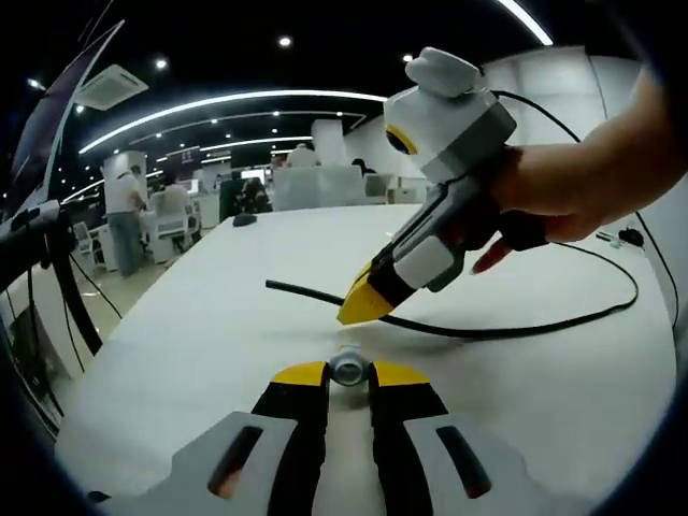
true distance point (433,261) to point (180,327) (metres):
0.236
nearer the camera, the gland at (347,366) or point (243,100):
gland at (347,366)
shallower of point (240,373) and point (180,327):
point (240,373)
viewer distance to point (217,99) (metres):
2.966
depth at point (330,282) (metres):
0.283
